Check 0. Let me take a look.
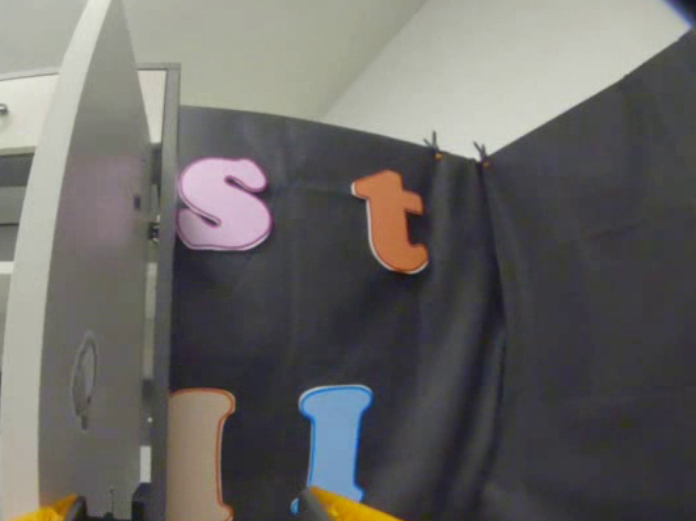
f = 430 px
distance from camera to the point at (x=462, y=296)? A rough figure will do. 969 millimetres
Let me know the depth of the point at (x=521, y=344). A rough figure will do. 929 millimetres
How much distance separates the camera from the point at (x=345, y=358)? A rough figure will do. 821 millimetres
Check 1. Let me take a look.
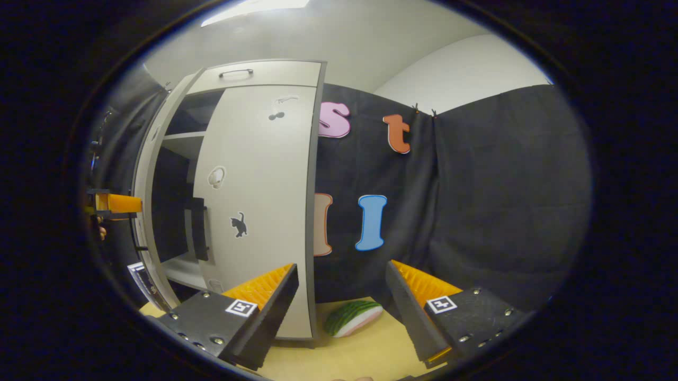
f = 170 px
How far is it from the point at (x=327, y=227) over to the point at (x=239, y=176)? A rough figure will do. 550 millimetres
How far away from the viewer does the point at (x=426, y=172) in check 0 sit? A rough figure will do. 1088 millimetres
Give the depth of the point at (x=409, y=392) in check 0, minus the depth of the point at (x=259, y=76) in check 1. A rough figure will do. 535 millimetres
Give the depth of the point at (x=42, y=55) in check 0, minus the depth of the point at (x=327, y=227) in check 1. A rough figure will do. 328 millimetres
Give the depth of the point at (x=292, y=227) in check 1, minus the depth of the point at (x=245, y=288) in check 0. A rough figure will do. -447 millimetres
